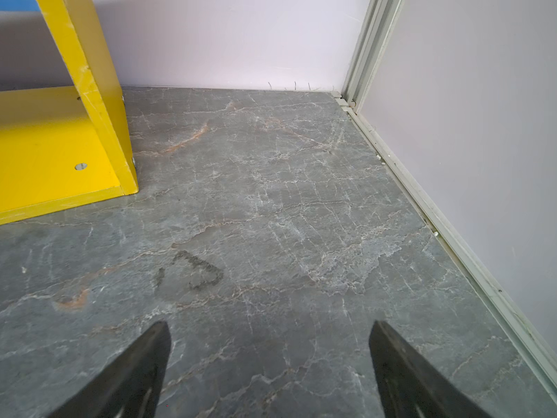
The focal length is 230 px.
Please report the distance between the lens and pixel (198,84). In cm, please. 38.9
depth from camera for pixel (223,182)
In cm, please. 24.2
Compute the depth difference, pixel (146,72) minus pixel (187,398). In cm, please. 21.9
